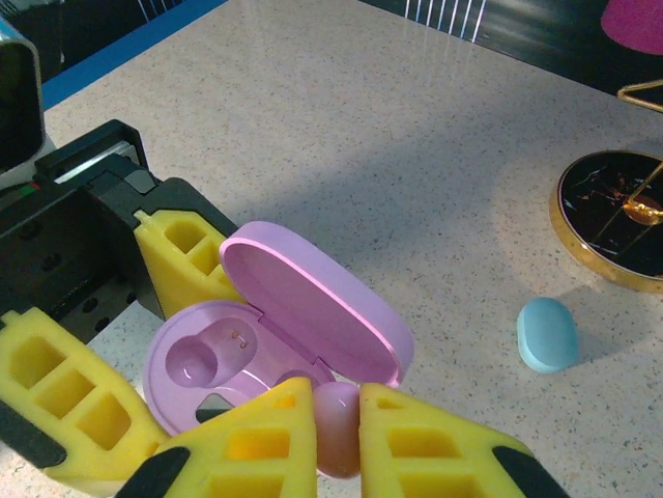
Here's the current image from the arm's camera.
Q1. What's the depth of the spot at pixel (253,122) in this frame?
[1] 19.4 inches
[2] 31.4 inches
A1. 1

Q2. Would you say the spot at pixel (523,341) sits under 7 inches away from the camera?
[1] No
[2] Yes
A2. 1

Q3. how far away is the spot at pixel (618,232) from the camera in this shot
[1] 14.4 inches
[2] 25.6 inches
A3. 1

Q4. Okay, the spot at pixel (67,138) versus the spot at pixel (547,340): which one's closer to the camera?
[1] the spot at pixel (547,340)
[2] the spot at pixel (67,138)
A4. 1

